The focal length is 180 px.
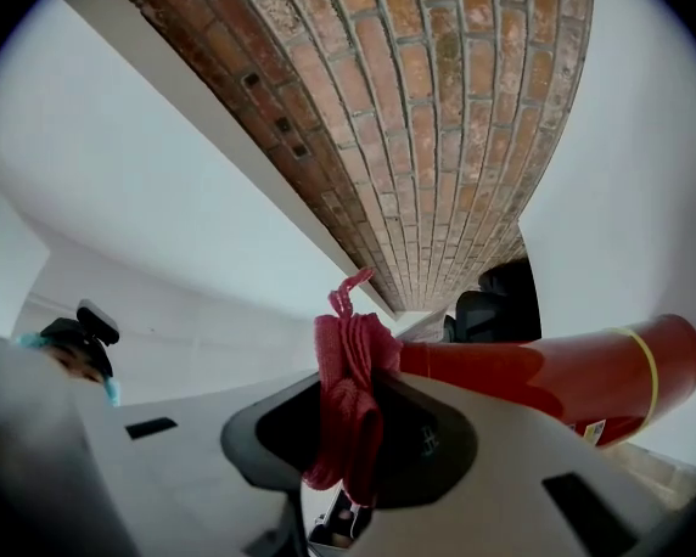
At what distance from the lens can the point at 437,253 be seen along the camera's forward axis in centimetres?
82.2

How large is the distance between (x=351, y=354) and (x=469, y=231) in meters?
0.742

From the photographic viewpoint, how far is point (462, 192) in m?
0.459

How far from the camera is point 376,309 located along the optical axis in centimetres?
154.3

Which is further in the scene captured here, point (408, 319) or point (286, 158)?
point (408, 319)

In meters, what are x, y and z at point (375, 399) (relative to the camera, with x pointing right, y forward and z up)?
(0.014, 0.087, -0.064)

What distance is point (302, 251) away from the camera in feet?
2.017

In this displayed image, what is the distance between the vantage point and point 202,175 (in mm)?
296

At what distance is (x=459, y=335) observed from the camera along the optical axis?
0.556 meters

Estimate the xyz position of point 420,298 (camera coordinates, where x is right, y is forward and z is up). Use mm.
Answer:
(689, 1674, -193)

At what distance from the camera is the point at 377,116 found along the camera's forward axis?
0.304 m

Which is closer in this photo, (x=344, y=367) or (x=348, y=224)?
(x=344, y=367)

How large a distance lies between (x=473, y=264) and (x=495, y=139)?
72.9 cm

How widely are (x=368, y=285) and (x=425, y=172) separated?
80.7 cm

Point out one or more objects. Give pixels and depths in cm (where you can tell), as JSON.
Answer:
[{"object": "cloth", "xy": [347, 409], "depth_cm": 7.8}, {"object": "fire extinguisher", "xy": [553, 372]}]

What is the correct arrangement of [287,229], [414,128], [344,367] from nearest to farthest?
[344,367]
[414,128]
[287,229]

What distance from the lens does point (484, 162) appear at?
0.347 m

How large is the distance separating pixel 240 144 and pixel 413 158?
1.277 ft
